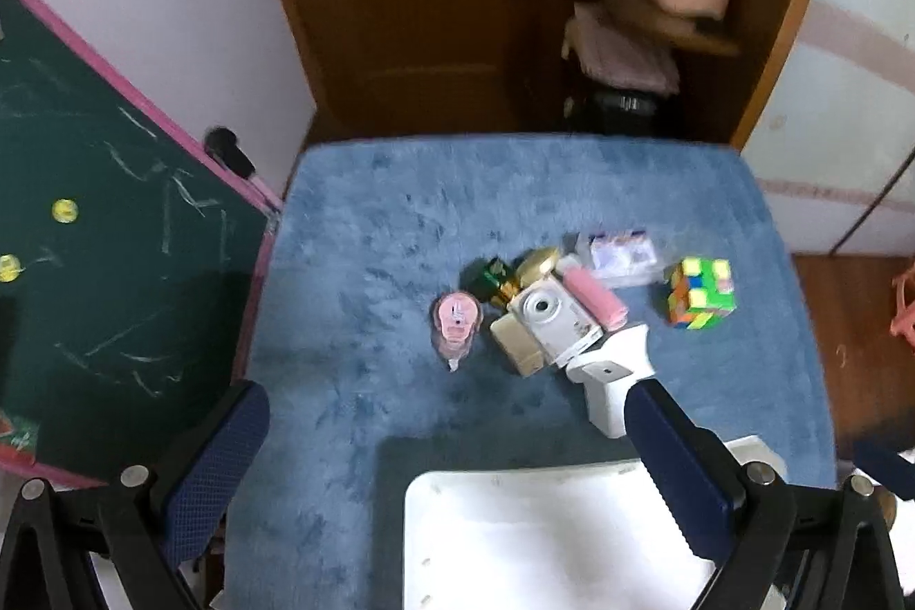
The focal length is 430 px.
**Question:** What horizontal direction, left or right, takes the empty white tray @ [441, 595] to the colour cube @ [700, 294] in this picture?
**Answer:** right

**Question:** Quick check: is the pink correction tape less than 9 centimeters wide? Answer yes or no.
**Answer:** yes

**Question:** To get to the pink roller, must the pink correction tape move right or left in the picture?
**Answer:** right

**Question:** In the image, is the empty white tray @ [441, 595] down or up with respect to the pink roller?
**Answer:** down

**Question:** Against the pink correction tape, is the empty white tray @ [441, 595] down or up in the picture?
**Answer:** down

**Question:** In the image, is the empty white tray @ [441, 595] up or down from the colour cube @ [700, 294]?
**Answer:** down

